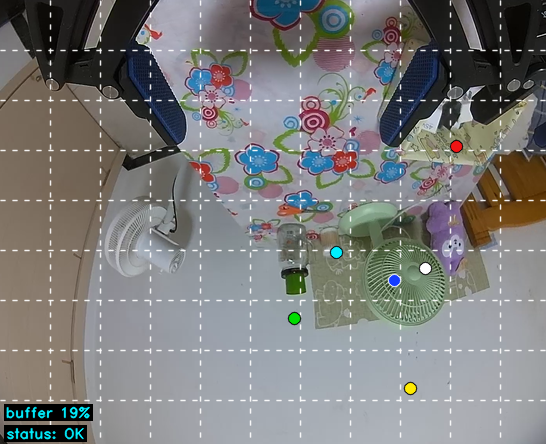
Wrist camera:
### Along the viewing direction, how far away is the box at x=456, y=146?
About 30.5 cm.

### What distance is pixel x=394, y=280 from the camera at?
Roughly 44.6 cm.

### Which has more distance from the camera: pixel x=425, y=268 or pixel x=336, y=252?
Pixel x=336, y=252 is more distant.

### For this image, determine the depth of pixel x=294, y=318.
Estimated at 67.7 cm.

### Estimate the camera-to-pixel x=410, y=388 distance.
47.7 cm, roughly.

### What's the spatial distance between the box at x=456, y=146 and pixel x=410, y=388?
Somewhere around 63.4 cm.

